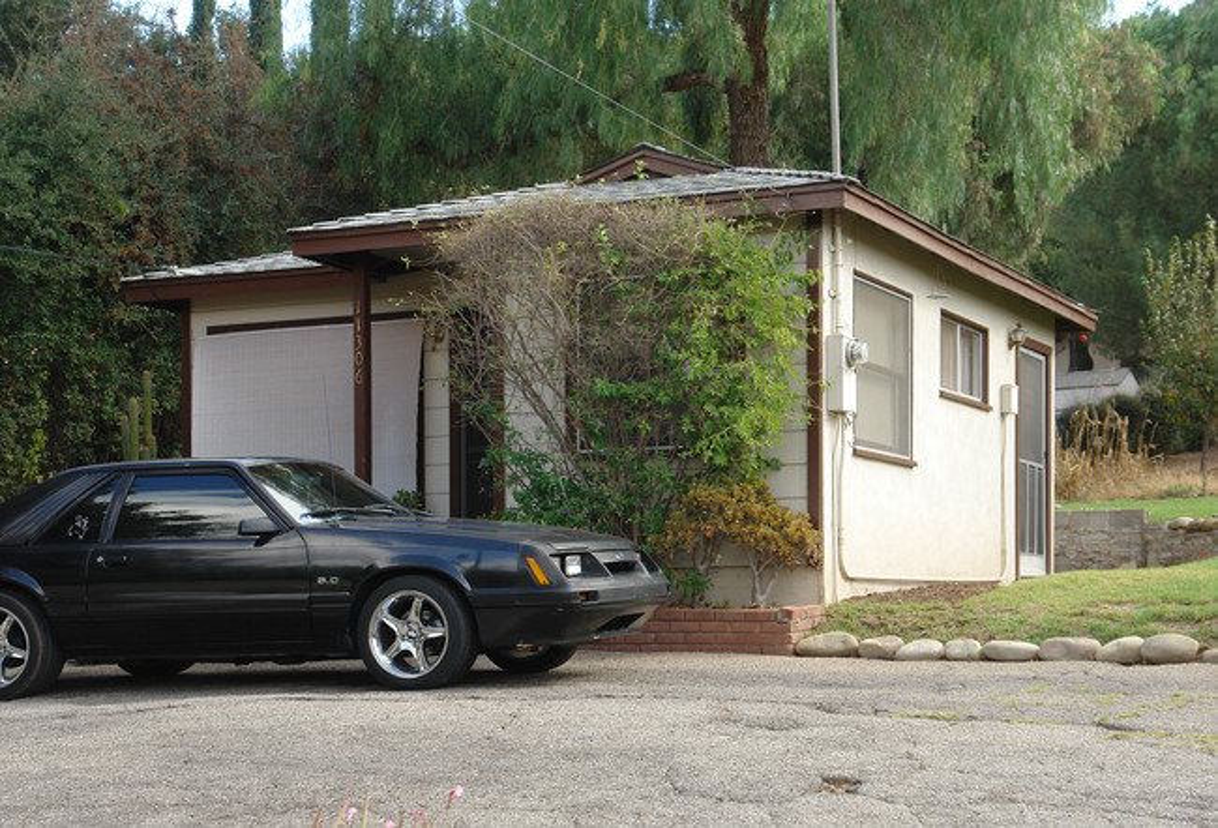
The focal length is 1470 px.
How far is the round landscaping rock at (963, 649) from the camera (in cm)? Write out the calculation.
Endpoints: (944, 649), (982, 649)
True span ~ 26.4 cm
Span in the image = 982 - 944 = 38 px
Distance = focal length * true span / span in the image = 1470 * 26.4 / 38 = 1021.3 cm
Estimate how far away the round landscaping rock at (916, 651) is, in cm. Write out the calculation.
Endpoints: (895, 653), (944, 651)
True span ~ 34.2 cm
Span in the image = sqrt((944 - 895)**2 + (653 - 651)**2) = 49 px
Distance = focal length * true span / span in the image = 1470 * 34.2 / 49 = 1026.0 cm
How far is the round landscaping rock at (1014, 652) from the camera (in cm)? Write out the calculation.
Endpoints: (981, 650), (1039, 651)
True span ~ 39.0 cm
Span in the image = sqrt((1039 - 981)**2 + (651 - 650)**2) = 58 px
Distance = focal length * true span / span in the image = 1470 * 39.0 / 58 = 988.4 cm
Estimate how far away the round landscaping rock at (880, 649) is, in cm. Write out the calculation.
Endpoints: (858, 645), (903, 645)
True span ~ 32.0 cm
Span in the image = 903 - 858 = 45 px
Distance = focal length * true span / span in the image = 1470 * 32.0 / 45 = 1045.3 cm
